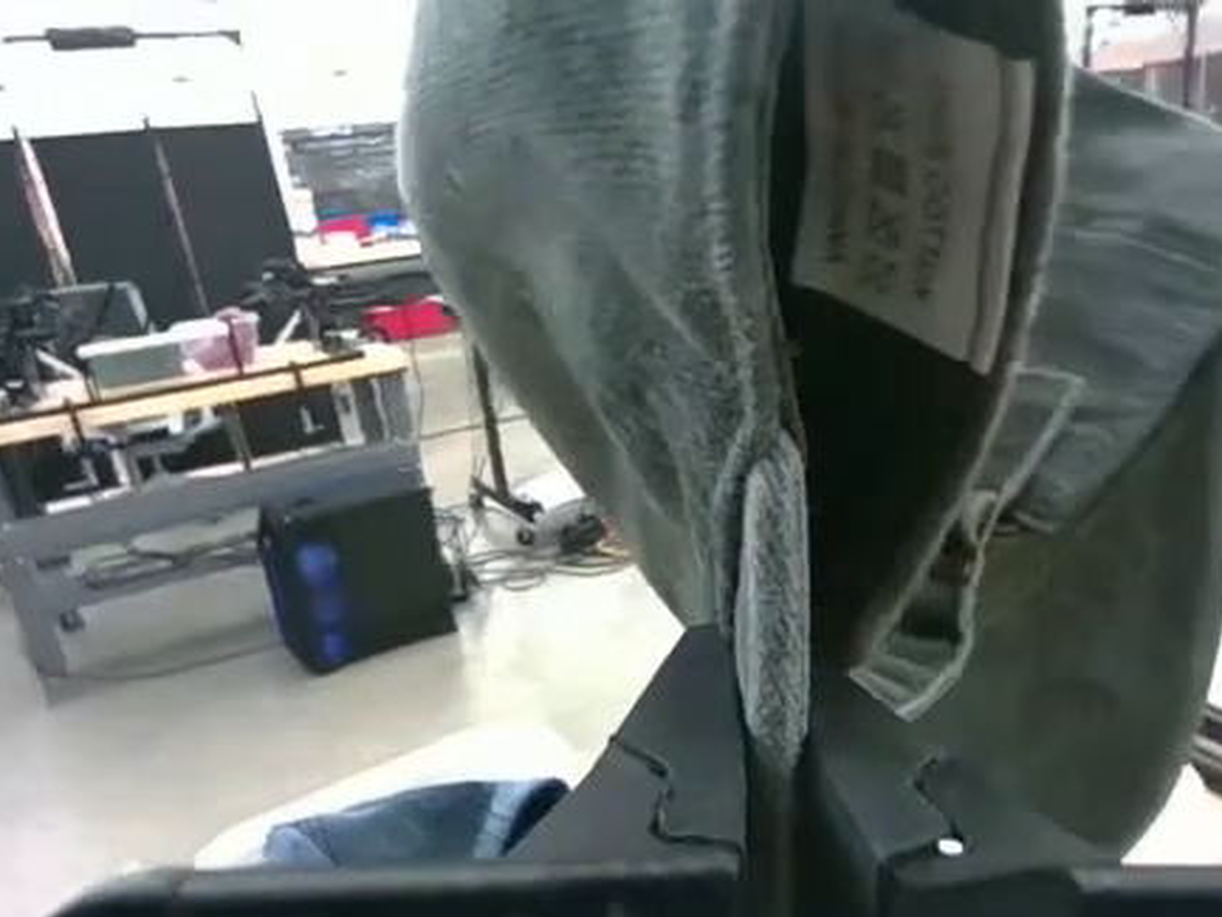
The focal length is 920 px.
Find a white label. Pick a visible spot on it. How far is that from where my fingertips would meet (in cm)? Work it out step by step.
Where the fingertips would meet: pixel (761, 674), depth ≈ 11.0 cm
White label: pixel (915, 94), depth ≈ 9.8 cm
Forward = object depth − fingertip depth = 9.8 − 11.0 = -1.2 cm
Right of the fingertips ≈ 1.6 cm
Down from the fingertips ≈ -6.4 cm
Distance = √(forward² + right² + down²) = √((-1.2)² + 1.6² + (-6.4)²) = 6.7 cm
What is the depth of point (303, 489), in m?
2.61
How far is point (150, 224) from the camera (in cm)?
349.4
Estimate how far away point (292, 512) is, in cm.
244.7
